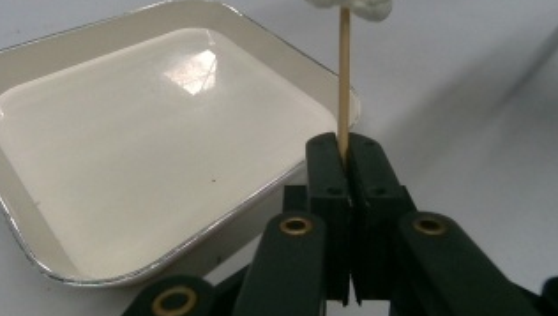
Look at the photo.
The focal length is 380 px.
Question: How far is the spot at <265, 156> from the spot at <521, 263>? Give it in cm.
Answer: 11.7

Question: Need the camera-distance difference: the spot at <110, 209> minus the spot at <369, 240>. Give it in cm.
Answer: 8.3

Question: Q: distance between the spot at <419, 188> and the spot at <369, 240>? Give it in cm.
Answer: 11.1

Question: Can you measure the spot at <117, 260> to the spot at <493, 6>? Give it in cm.
Answer: 33.3

Question: What's the z-distance of the spot at <117, 260> from the camera? Give it in cm.
Answer: 14.4

